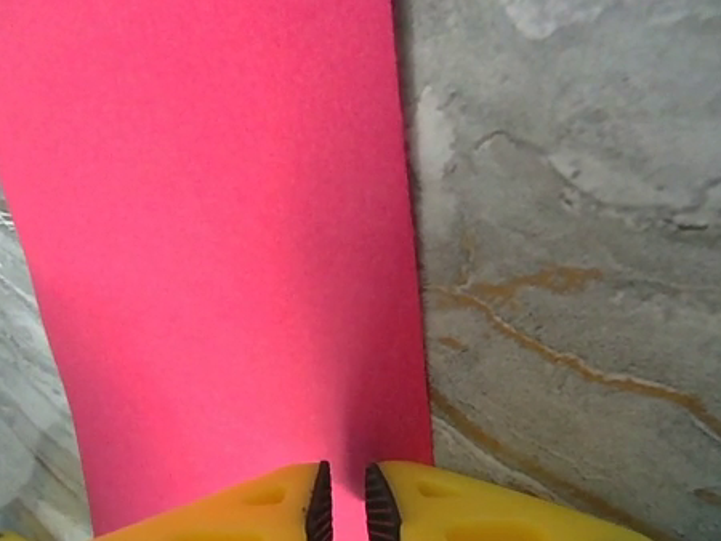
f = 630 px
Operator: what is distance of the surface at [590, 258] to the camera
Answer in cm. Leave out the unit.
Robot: 6.4
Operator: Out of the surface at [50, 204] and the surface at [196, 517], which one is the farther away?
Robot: surface at [50, 204]
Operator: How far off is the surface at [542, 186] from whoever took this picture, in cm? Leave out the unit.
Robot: 6.4
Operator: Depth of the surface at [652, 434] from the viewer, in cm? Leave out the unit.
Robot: 6.7
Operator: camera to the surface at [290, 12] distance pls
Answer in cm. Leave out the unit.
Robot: 7.0
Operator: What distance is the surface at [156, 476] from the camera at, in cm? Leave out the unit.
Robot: 13.2
